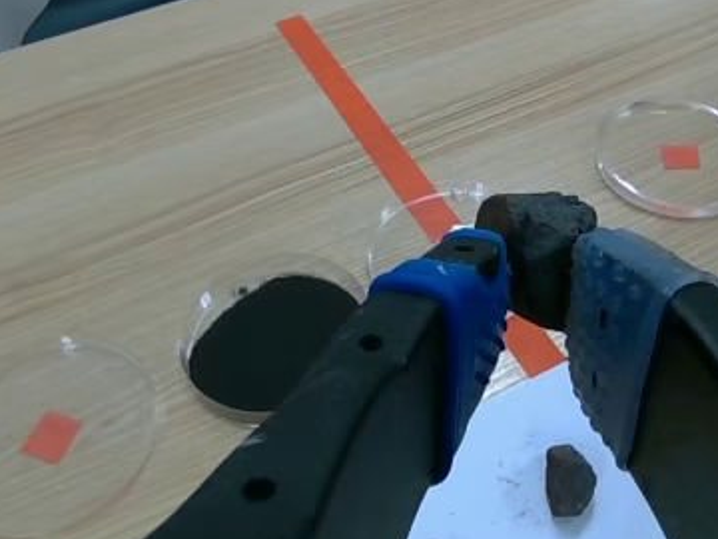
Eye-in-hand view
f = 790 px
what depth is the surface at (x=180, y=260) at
Estimated at 40.8 cm.

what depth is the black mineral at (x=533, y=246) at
Estimated at 16.6 cm.

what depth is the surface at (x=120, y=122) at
Estimated at 48.3 cm.

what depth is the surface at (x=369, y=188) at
Estimated at 42.8 cm.

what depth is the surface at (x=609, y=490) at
Estimated at 30.6 cm.

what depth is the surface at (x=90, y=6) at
Estimated at 109.6 cm.

